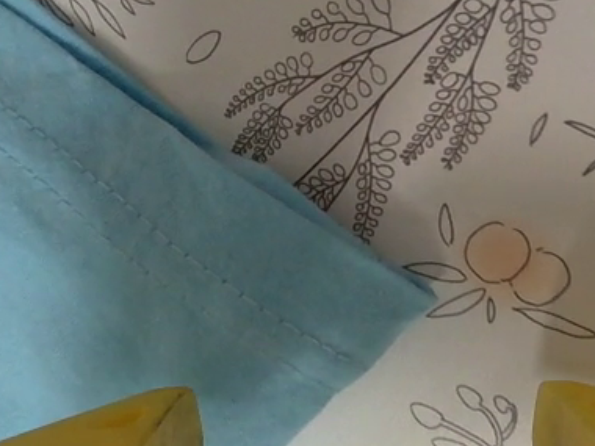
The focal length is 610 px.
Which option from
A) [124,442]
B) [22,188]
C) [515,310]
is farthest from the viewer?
[22,188]

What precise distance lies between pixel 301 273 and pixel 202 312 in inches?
0.81

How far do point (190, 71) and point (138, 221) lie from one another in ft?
0.10

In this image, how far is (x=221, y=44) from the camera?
0.11m

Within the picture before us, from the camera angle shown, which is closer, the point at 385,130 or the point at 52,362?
the point at 385,130

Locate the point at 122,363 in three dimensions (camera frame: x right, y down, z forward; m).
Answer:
(-0.033, 0.027, 0.124)

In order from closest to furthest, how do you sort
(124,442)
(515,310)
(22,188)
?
(124,442) < (515,310) < (22,188)

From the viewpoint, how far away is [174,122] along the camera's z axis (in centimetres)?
11.2

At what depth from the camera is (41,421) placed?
0.14 m

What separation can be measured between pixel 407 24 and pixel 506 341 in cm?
5.5

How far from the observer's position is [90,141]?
0.381ft

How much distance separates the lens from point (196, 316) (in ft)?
0.38

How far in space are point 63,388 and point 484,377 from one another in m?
0.08

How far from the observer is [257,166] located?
4.26 inches

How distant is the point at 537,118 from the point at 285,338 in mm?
57

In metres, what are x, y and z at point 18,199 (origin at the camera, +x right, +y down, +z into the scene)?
(-0.053, -0.005, 0.123)

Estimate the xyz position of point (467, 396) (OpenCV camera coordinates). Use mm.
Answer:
(29, 30, 105)

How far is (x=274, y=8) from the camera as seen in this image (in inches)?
3.98

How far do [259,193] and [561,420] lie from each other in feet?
0.19

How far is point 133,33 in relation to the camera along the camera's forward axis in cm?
11.1

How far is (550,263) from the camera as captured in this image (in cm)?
9.5

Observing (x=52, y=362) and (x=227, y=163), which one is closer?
(x=227, y=163)

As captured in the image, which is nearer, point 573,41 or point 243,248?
point 573,41
